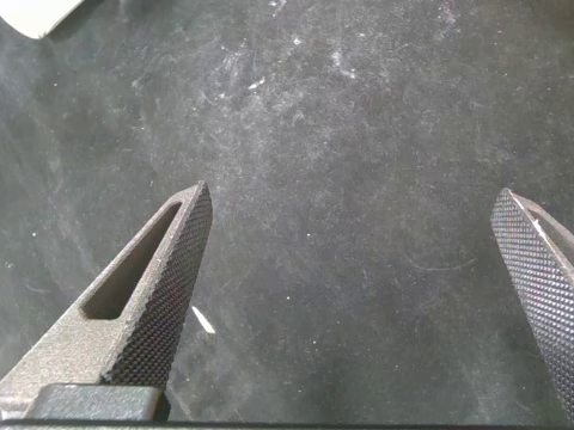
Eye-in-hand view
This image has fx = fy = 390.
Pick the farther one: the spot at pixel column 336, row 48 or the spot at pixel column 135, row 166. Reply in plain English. From the camera's viewpoint, the farther of the spot at pixel column 336, row 48 and the spot at pixel column 135, row 166 is the spot at pixel column 135, row 166.
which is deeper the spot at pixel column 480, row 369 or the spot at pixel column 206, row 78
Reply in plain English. Between the spot at pixel column 480, row 369 and the spot at pixel column 206, row 78, the greater distance from the camera belongs to the spot at pixel column 206, row 78.
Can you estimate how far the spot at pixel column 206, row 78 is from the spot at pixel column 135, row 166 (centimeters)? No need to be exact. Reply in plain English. Measured point to point, the spot at pixel column 135, row 166 and the spot at pixel column 206, row 78 are 8 centimetres apart.
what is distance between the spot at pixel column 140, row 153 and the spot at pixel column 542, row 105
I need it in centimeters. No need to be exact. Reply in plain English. The vector from the spot at pixel column 140, row 153 to the spot at pixel column 542, row 105 has a length of 24 centimetres.
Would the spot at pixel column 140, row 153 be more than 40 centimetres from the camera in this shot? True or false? False
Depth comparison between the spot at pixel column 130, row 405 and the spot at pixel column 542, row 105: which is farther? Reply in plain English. Checking the spot at pixel column 130, row 405 against the spot at pixel column 542, row 105, the farther from the camera turns out to be the spot at pixel column 542, row 105.
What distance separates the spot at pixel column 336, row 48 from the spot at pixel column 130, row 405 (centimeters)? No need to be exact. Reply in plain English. Between the spot at pixel column 336, row 48 and the spot at pixel column 130, row 405, the distance is 21 centimetres.
